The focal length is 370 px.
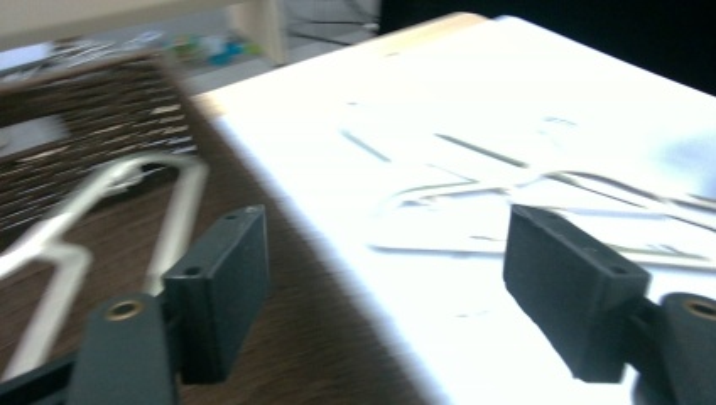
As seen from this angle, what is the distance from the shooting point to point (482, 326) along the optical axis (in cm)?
27.1

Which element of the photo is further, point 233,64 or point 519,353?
point 233,64

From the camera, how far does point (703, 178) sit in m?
0.387

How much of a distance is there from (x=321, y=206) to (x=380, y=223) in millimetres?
58

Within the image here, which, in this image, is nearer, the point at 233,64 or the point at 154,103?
the point at 154,103

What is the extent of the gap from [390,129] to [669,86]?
0.415 meters

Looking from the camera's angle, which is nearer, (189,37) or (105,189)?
(105,189)

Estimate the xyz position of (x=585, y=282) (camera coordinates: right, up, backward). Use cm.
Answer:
(4.4, -1.6, -7.1)

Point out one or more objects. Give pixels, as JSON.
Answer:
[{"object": "basket hanger", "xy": [86, 199]}]

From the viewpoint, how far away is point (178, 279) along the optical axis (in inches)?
2.56

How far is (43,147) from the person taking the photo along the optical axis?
0.940 feet

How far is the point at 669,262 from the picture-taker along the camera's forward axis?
12.24 inches

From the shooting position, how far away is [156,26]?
2.006 m

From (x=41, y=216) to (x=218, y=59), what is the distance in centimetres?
177.1

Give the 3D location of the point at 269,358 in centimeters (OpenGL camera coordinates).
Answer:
(-6.0, -10.5, -24.6)

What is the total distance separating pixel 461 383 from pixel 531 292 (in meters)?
0.186

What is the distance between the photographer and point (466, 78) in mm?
510

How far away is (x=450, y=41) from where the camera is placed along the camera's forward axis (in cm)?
58.7
